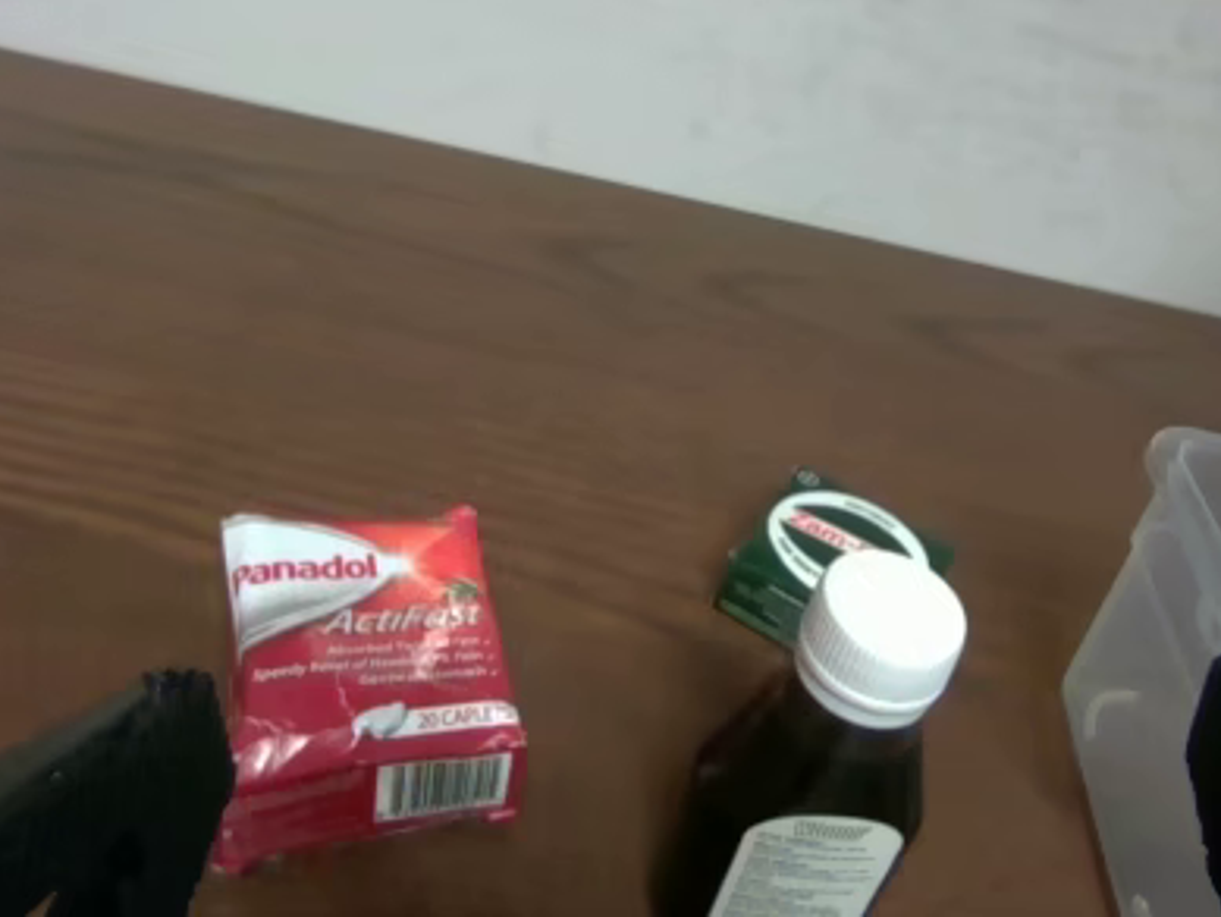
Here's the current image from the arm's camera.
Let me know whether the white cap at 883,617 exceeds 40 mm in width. No
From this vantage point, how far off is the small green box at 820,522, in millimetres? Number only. 348
